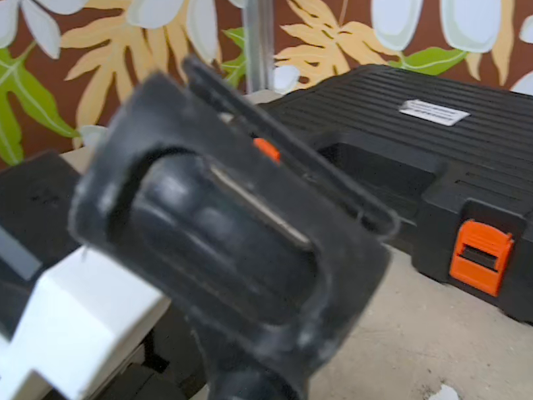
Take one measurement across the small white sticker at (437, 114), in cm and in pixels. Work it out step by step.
Physical size ~ 6.3 cm
Edge pixels: (402, 105), (460, 120)
Size in the image = sqrt((460 - 402)**2 + (120 - 105)**2) = 60 px
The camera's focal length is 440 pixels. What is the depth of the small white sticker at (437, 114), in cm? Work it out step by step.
Depth = focal length * physical size / size in the image = 440 * 6.3 / 60 = 46.2 cm
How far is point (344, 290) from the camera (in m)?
0.06
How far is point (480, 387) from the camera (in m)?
0.29
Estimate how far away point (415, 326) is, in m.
0.34
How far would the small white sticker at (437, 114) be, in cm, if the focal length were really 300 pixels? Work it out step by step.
Depth = focal length * physical size / size in the image = 300 * 6.3 / 60 = 31.5 cm
